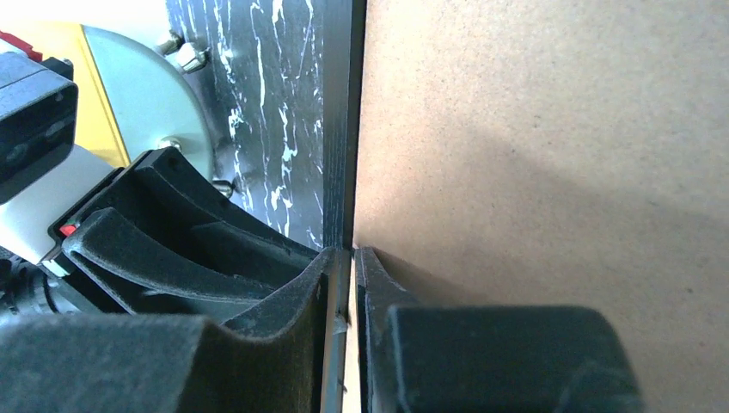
Query: how about the spot at <712, 168>, is it farther than 3 cm from the camera
(Y/N)
Result: Y
Query: From the spot at <646, 330>, how far is the spot at <21, 163> (centimeters)? Just the number.
Result: 20.0
Query: Tell me how far into the scene the spot at <499, 47> sits, measured from the camera. In centimeters, please. Just the number.
Result: 7.5
Query: Distance from camera: which is greater, the spot at <533, 282> or the spot at <357, 135>?
Result: spot at <357, 135>
Query: Of the spot at <542, 45> and the spot at <21, 163>, which has the smaller depth?
Result: spot at <542, 45>
Query: how far away is the spot at <646, 330> from the camera in this shot
In centimeters, please. Just the number.
Result: 6.6
